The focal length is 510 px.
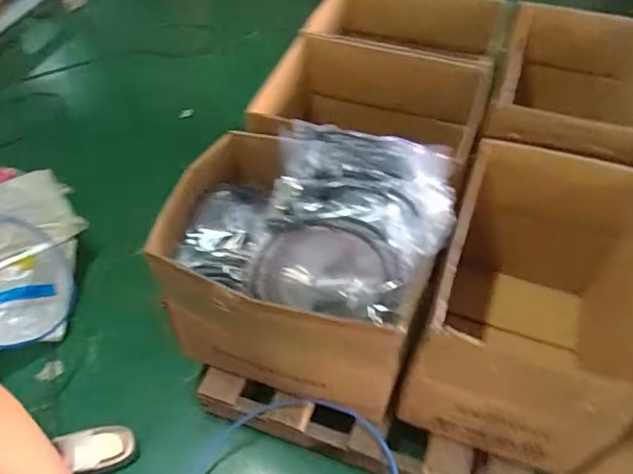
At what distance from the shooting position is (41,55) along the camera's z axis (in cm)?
233.3

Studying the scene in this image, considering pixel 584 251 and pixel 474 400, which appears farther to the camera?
pixel 584 251

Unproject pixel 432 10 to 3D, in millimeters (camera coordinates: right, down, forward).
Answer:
(330, -640, 1499)

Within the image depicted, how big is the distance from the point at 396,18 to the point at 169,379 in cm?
118.7

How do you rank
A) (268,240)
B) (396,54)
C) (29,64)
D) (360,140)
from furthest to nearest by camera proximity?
1. (29,64)
2. (396,54)
3. (360,140)
4. (268,240)

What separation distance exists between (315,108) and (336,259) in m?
0.65

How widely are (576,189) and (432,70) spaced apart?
18.32 inches

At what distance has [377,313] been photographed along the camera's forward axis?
874 millimetres

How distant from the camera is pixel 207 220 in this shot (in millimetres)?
1109

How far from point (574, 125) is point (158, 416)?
3.798 feet

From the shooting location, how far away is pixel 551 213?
46.00 inches

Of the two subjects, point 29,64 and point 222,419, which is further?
point 29,64

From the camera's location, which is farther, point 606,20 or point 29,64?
point 29,64

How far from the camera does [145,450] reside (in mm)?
1182

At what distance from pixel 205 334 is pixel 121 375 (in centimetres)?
41.6

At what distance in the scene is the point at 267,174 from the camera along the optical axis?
43.79 inches

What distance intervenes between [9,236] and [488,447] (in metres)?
1.23

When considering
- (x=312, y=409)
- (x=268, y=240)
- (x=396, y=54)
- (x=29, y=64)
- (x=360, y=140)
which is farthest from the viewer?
(x=29, y=64)

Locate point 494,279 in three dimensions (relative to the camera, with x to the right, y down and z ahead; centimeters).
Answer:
(45.7, 11.1, 132.7)

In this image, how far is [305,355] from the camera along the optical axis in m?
0.93

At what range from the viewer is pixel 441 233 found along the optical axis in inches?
33.99

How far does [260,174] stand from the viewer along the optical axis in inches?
43.74

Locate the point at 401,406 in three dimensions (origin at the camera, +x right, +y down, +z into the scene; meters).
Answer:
(0.179, 0.357, 1.066)
